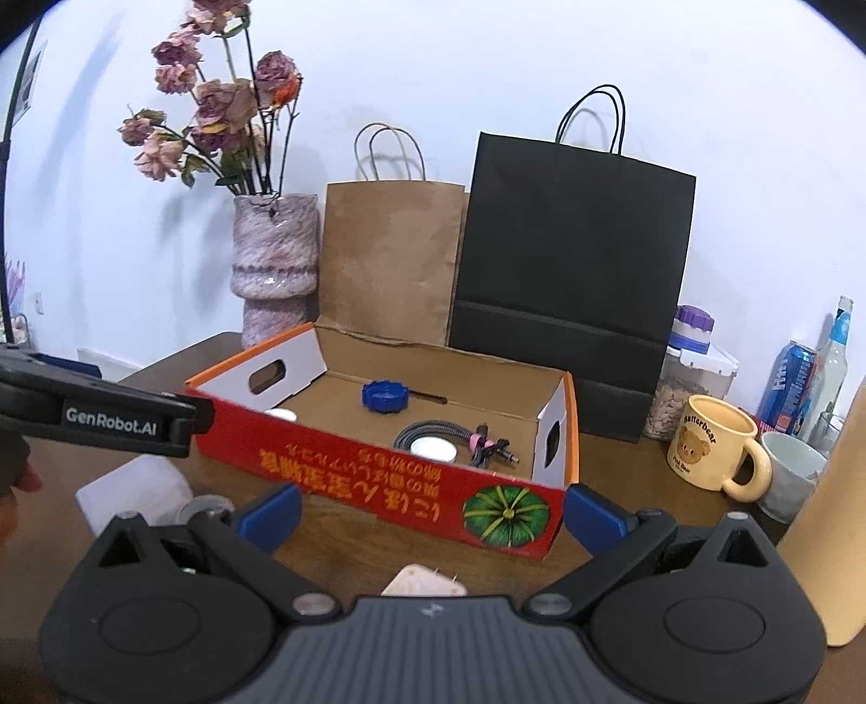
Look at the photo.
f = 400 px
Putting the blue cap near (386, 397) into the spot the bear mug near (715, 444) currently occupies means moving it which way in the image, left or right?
Right.
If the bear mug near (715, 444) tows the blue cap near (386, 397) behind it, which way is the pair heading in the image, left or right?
Right.
